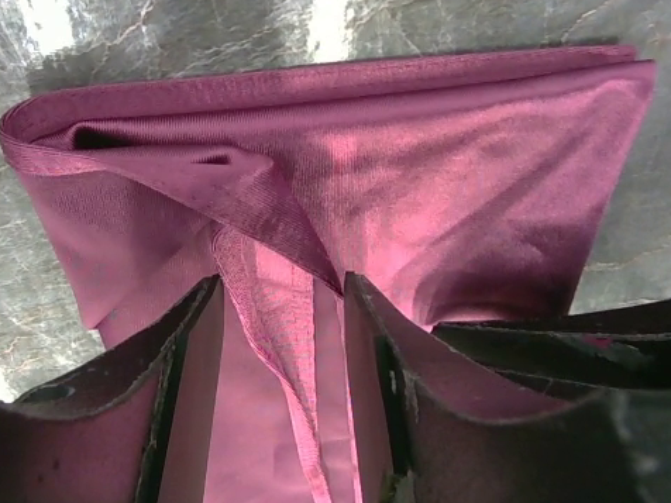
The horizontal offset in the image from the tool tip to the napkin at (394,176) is 3.3 cm to the right.
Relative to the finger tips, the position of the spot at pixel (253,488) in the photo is lower.
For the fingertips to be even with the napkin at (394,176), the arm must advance 3.3 cm.
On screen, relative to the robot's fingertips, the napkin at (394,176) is higher.
